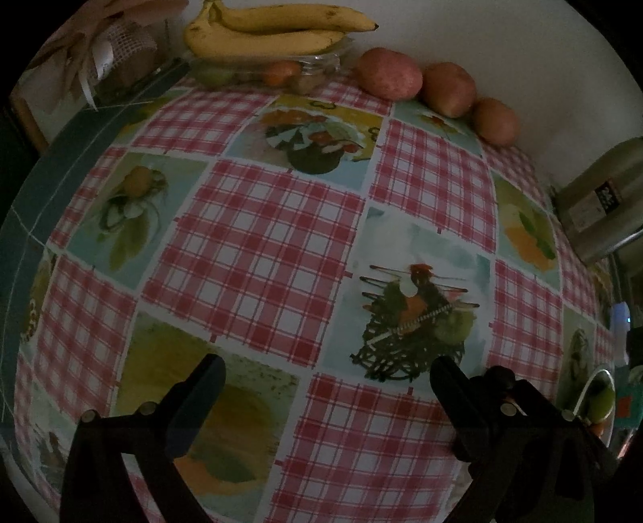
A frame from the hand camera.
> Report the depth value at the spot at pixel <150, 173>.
146 millimeters
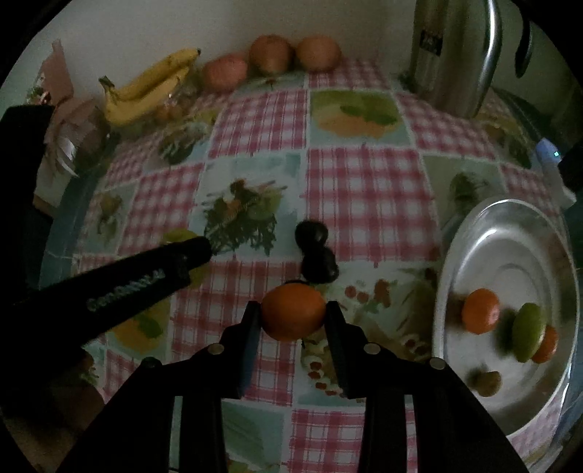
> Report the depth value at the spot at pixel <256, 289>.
187 millimeters
